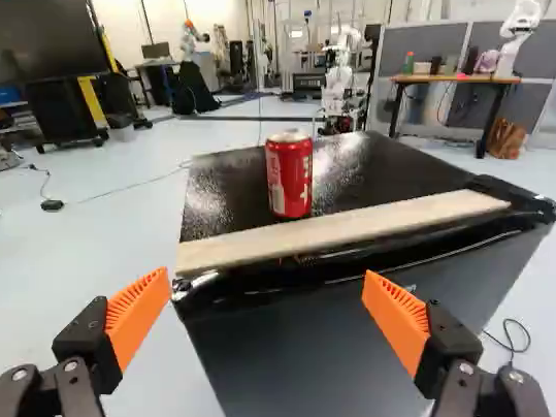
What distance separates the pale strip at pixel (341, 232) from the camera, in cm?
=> 30.1 cm
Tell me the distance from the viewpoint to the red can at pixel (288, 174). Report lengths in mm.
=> 313 mm
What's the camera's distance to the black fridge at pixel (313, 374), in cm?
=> 36.5 cm
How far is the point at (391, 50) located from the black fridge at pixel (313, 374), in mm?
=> 3559 mm
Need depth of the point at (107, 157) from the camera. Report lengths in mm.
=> 3145 mm
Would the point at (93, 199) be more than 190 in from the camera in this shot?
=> no
